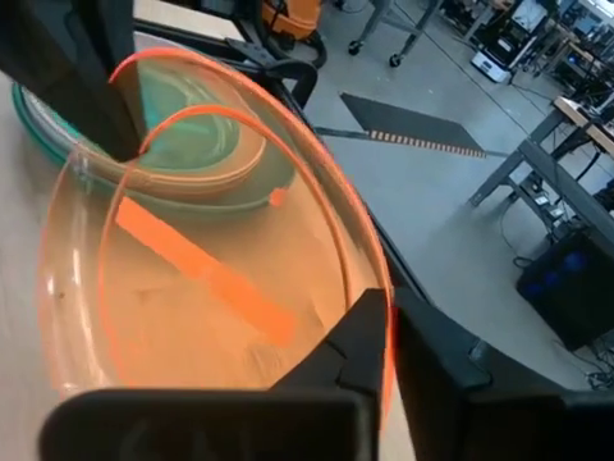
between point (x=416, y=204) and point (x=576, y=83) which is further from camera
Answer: point (x=576, y=83)
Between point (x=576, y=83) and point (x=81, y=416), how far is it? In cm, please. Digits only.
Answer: 623.6
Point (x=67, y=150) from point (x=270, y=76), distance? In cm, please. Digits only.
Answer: 35.7
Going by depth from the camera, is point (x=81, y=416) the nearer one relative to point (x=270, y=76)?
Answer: yes
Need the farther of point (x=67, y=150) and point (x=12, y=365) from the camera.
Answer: point (x=67, y=150)
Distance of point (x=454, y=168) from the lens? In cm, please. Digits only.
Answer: 299.3
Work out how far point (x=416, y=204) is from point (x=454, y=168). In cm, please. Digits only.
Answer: 83.3
